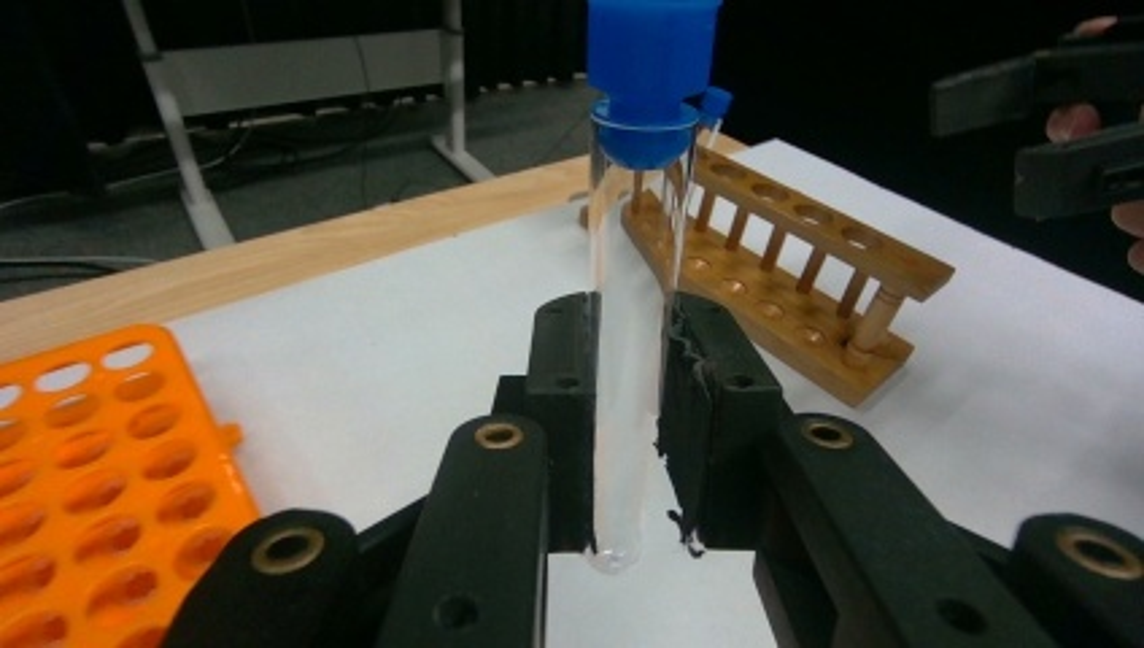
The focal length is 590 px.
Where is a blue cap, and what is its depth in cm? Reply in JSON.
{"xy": [648, 33], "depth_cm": 5.6}
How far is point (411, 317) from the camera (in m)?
0.357
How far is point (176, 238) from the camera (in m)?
1.462
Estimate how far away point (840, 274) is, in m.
0.443
